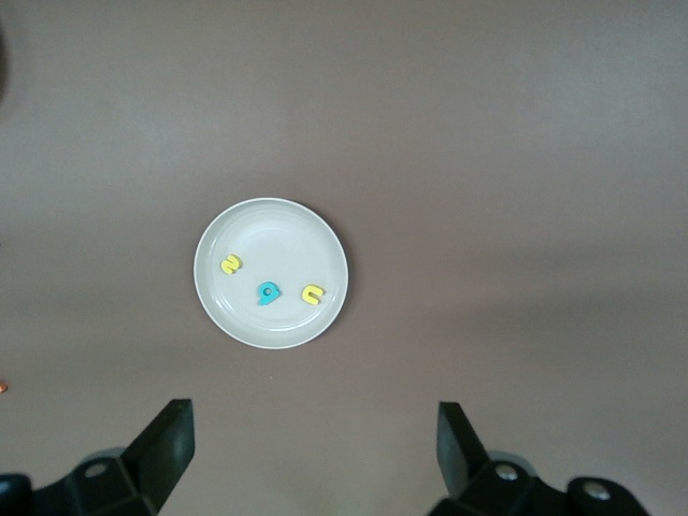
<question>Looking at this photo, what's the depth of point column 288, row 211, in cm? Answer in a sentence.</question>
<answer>Measured from the camera, point column 288, row 211 is 52.1 cm away.</answer>
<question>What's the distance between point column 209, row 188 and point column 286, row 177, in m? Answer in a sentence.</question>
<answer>The real-world distance between point column 209, row 188 and point column 286, row 177 is approximately 0.101 m.</answer>
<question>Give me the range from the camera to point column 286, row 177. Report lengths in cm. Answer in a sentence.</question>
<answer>Relative to the camera, point column 286, row 177 sits at a depth of 52.5 cm.</answer>
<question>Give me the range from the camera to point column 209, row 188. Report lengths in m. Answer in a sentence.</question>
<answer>Point column 209, row 188 has a depth from the camera of 0.532 m.</answer>
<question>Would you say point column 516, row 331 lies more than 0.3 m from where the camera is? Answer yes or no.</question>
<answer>yes</answer>
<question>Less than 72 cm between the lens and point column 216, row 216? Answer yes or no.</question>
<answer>yes</answer>
